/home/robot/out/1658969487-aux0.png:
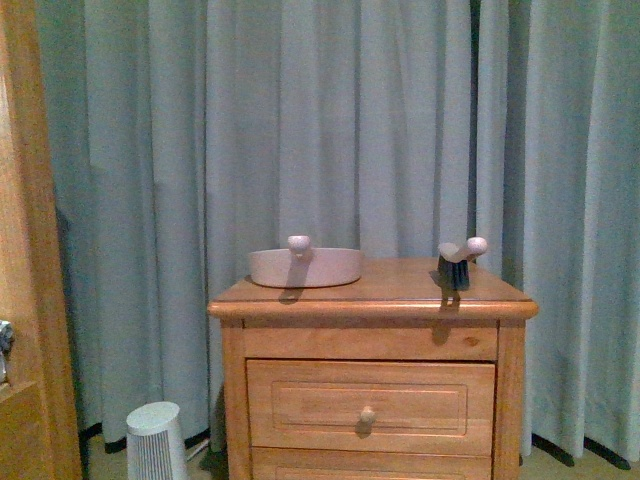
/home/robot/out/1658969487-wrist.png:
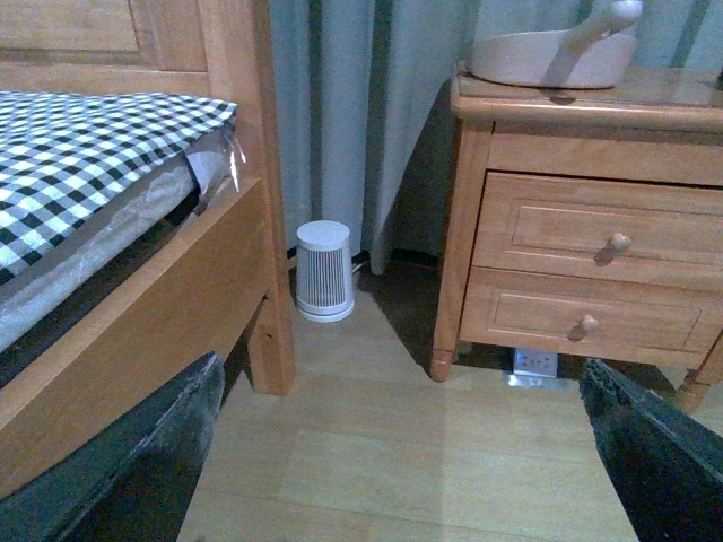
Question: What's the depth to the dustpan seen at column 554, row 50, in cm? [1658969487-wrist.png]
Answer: 58.7

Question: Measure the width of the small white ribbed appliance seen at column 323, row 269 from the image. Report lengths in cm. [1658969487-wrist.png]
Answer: 12.1

